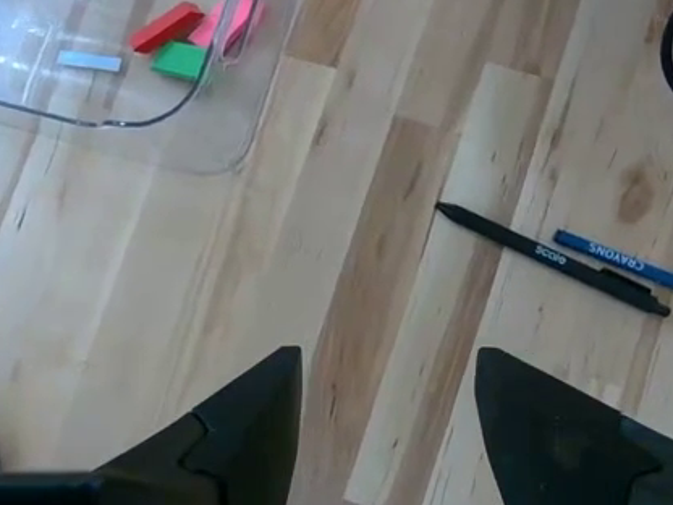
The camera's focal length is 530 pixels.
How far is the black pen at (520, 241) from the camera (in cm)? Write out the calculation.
Actual size ≈ 14.1 cm
Endpoints: (439, 204), (668, 310)
Size in pixels = √((668 − 439)² + (310 − 204)²) = 252 px
Distance = focal length × actual size ÷ size in pixels = 530 × 14.1 ÷ 252 = 29.7 cm
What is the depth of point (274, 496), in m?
0.08
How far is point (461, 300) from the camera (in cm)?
30.7
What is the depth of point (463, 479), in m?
0.30
